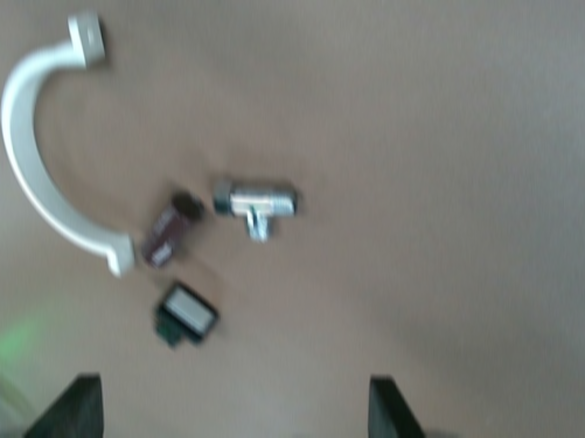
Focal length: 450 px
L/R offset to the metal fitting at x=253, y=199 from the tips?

Right: 0.3 centimetres.

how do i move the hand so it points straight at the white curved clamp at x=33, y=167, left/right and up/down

Left: 18.3 centimetres; up: 9.6 centimetres.

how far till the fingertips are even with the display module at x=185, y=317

Approximately 21.6 centimetres.

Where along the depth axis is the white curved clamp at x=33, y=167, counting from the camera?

Approximately 37.6 centimetres.

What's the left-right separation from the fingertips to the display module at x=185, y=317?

Left: 5.7 centimetres.

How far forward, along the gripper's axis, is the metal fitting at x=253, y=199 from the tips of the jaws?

Approximately 15.8 centimetres.

